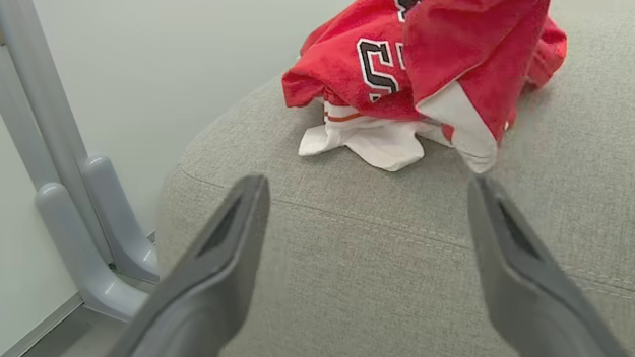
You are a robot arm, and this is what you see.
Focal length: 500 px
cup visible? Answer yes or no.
No

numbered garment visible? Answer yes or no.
Yes

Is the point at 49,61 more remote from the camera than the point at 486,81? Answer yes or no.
Yes

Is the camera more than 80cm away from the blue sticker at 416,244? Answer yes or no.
There isn't a blue sticker in this view.

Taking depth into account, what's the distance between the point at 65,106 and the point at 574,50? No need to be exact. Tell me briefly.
Just about 56cm.

